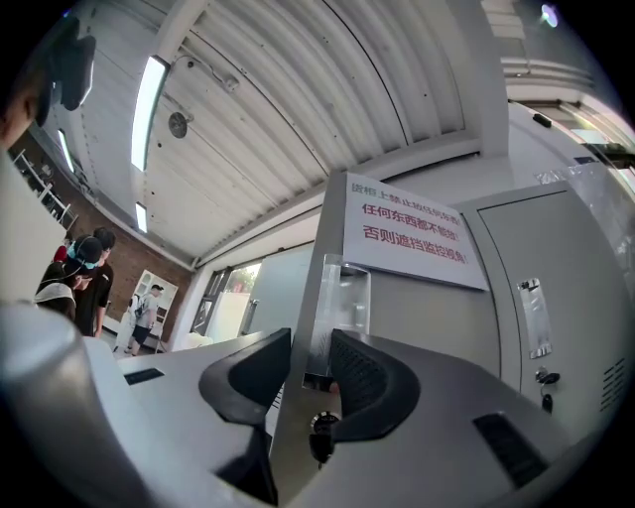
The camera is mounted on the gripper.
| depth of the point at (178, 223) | 87 inches. |
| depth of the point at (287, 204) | 61 inches. |
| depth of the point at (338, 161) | 46 inches. |
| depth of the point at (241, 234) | 81 inches. |
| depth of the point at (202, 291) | 115 inches. |
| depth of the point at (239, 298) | 81 inches. |
